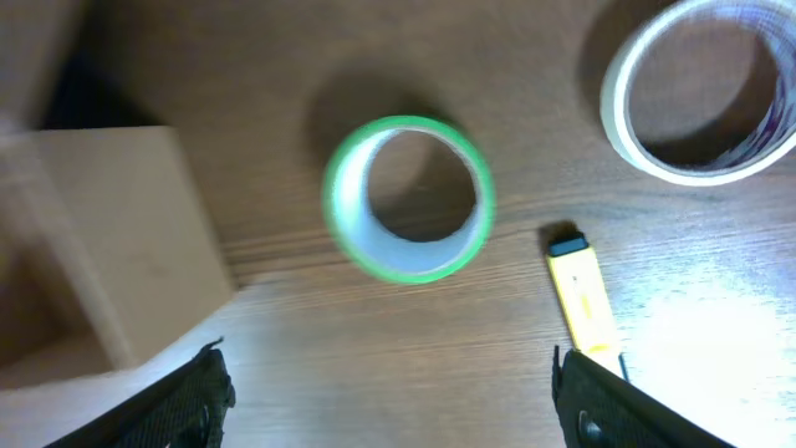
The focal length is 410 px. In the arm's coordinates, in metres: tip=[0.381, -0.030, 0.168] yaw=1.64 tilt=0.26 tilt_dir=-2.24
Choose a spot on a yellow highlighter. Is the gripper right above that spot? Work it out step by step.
Yellow highlighter: pixel (570, 253)
Spot straight below the gripper: (448, 209)
Gap right in the picture ~ 0.074 m
Gap up in the picture ~ -0.020 m
Picture right, in the arm's axes = (cos(yaw), sin(yaw)) = (cos(1.64), sin(1.64)) = (-0.069, 0.998)
Picture up, in the arm's axes = (-sin(yaw), cos(yaw)) = (-0.998, -0.069)
Move = gap right * picture right + gap up * picture up = 0.074 * (-0.069, 0.998) + (-0.020) * (-0.998, -0.069) = (0.015, 0.075) m
Target = tip + move = (0.381, -0.030) + (0.015, 0.075) = (0.396, 0.045) m
Length of the move = sqrt(0.015**2 + 0.075**2) = 0.076 m
Lined up (within 0.02 m)? 0.076 >= 0.02, so no
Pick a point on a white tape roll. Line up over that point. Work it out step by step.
White tape roll: pixel (736, 163)
Spot straight below the gripper: (448, 209)
Gap right in the picture ~ 0.150 m
Gap up in the picture ~ 0.035 m
Picture right, in the arm's axes = (cos(yaw), sin(yaw)) = (cos(1.64), sin(1.64)) = (-0.069, 0.998)
Picture up, in the arm's axes = (-sin(yaw), cos(yaw)) = (-0.998, -0.069)
Move = gap right * picture right + gap up * picture up = 0.150 * (-0.069, 0.998) + 0.035 * (-0.998, -0.069) = (-0.045, 0.147) m
Target = tip + move = (0.381, -0.030) + (-0.045, 0.147) = (0.336, 0.117) m
Length of the move = sqrt((-0.045)**2 + 0.147**2) = 0.154 m
Lined up already (within 0.02 m)? 0.154 >= 0.02, so no
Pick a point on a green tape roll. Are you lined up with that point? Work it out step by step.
Green tape roll: pixel (399, 260)
Spot straight below the gripper: (448, 209)
Gap right in the picture ~ -0.025 m
Gap up in the picture ~ -0.024 m
Picture right, in the arm's axes = (cos(yaw), sin(yaw)) = (cos(1.64), sin(1.64)) = (-0.069, 0.998)
Picture up, in the arm's axes = (-sin(yaw), cos(yaw)) = (-0.998, -0.069)
Move = gap right * picture right + gap up * picture up = -0.025 * (-0.069, 0.998) + (-0.024) * (-0.998, -0.069) = (0.026, -0.023) m
Target = tip + move = (0.381, -0.030) + (0.026, -0.023) = (0.407, -0.053) m
Length of the move = sqrt(0.026**2 + (-0.023)**2) = 0.035 m
Lined up (within 0.02 m)? 0.035 >= 0.02, so no
